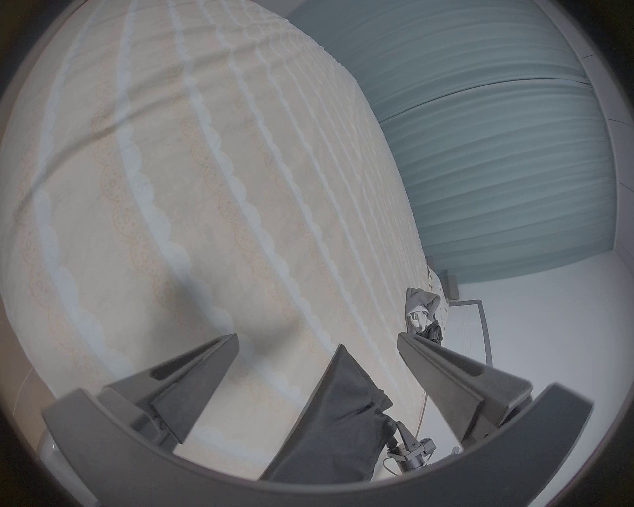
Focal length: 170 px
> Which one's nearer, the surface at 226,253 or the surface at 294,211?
The surface at 226,253 is closer.
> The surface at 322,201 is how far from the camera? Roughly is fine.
25 cm or so.
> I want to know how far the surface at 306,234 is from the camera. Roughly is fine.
Close to 21 cm.
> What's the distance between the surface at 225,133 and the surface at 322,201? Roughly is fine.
Looks like 15 cm.
